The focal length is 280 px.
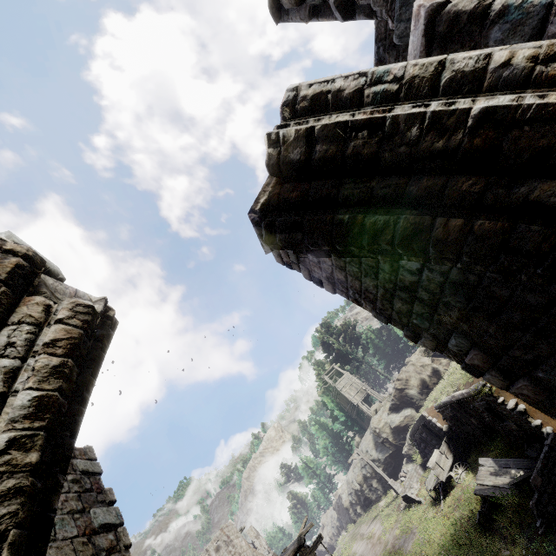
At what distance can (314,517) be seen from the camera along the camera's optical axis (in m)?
71.6

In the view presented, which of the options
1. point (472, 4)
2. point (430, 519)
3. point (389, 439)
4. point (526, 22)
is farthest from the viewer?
point (389, 439)

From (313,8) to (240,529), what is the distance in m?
40.1

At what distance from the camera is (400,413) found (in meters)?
28.3

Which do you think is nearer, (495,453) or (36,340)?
(36,340)

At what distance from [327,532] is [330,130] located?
67890 millimetres

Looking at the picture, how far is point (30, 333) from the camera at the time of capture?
150cm

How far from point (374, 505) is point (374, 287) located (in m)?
36.5

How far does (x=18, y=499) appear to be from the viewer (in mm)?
1146

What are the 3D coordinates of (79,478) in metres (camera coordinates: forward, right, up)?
(5.64, -4.02, -4.06)

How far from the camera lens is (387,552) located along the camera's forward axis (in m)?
17.7

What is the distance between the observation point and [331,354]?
4812cm

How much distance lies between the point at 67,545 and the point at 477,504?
1509 cm

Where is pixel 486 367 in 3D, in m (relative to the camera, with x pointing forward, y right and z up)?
(5.38, 4.04, -1.72)

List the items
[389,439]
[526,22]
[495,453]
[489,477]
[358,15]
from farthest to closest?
[389,439] → [495,453] → [489,477] → [358,15] → [526,22]

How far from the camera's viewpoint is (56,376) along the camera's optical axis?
1455mm

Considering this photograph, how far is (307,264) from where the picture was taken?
796 cm

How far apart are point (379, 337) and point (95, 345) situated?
53357 millimetres

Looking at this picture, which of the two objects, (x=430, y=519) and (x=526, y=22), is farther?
(x=430, y=519)

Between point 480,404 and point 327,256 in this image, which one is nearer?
point 327,256

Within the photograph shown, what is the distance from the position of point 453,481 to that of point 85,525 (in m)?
18.7

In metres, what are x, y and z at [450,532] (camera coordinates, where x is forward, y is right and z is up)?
(11.66, 7.24, -10.70)

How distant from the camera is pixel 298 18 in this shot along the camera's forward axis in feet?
17.0
